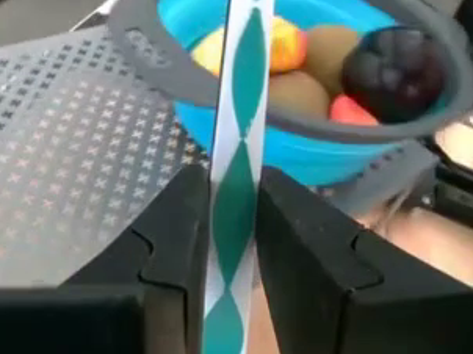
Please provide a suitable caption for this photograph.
A black gripper holds a long, slender object in front of a container of rounded items.

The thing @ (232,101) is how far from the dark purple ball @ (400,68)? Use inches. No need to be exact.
8

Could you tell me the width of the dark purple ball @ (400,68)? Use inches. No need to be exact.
2

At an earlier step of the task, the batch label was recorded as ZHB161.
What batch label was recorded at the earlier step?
The recorded batch label was ZHB161.

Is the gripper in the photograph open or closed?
The gripper is closed on an item held between its jaws.

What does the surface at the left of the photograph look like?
It is a grey surface with a regular pattern of small marks or holes.

